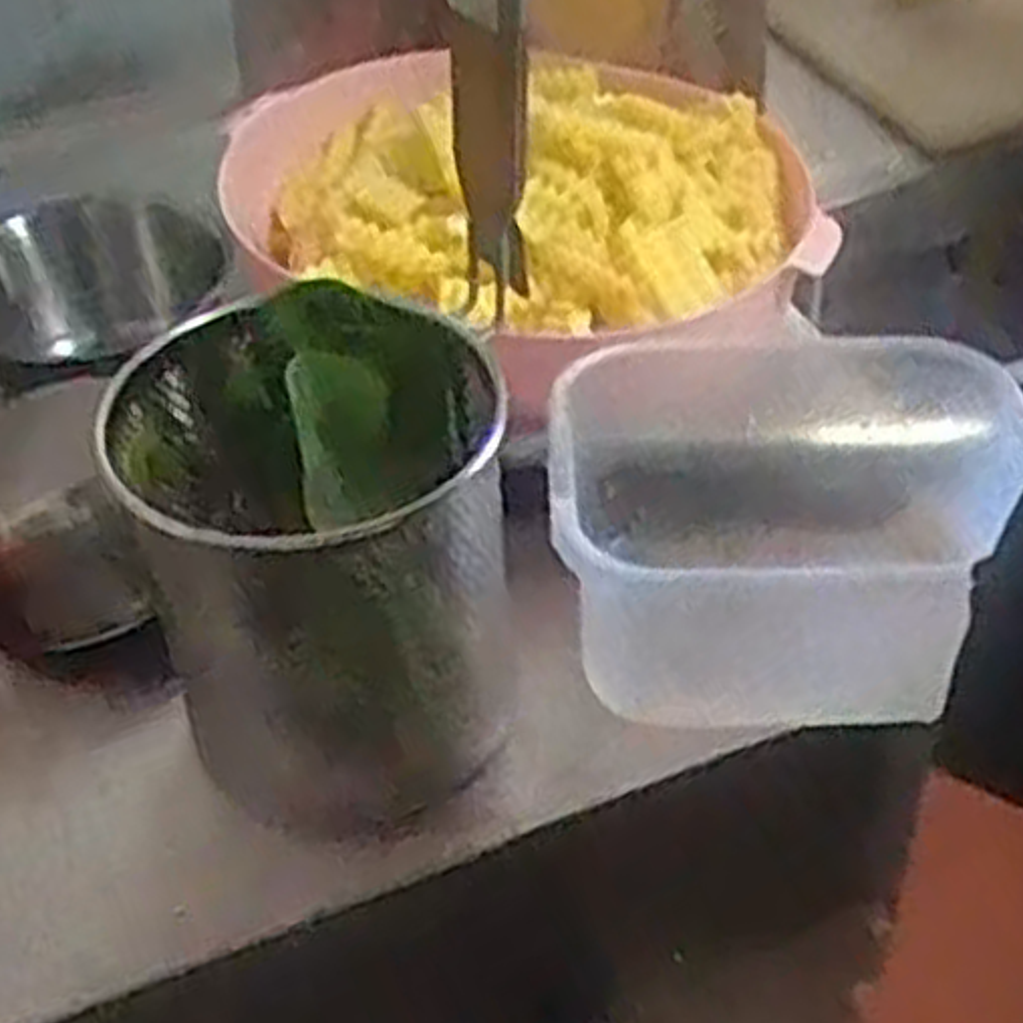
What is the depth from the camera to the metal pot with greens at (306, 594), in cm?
55.7
